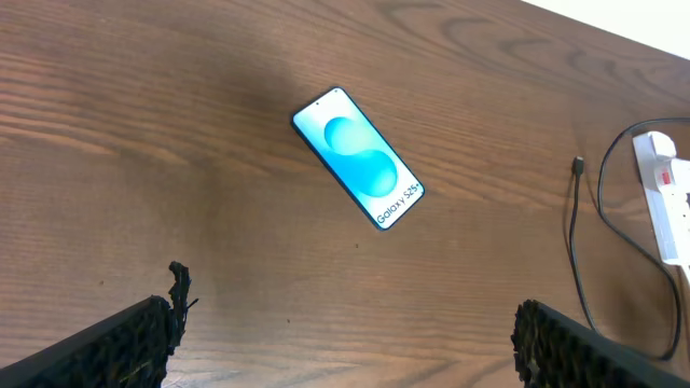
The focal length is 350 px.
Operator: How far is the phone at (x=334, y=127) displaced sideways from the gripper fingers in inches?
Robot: 0.6 inches to the left
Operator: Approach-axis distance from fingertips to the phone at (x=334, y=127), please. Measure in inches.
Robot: approximately 11.9 inches
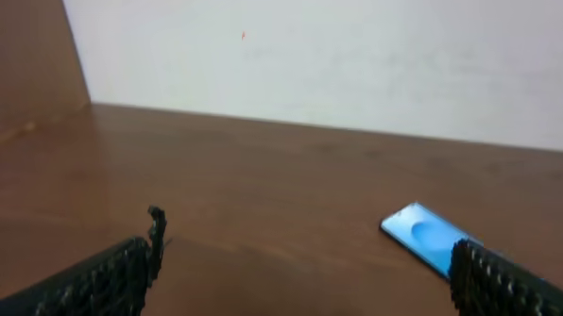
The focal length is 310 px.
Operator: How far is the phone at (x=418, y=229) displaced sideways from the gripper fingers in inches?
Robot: 5.3 inches to the right
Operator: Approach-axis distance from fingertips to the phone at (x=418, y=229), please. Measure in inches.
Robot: approximately 8.3 inches
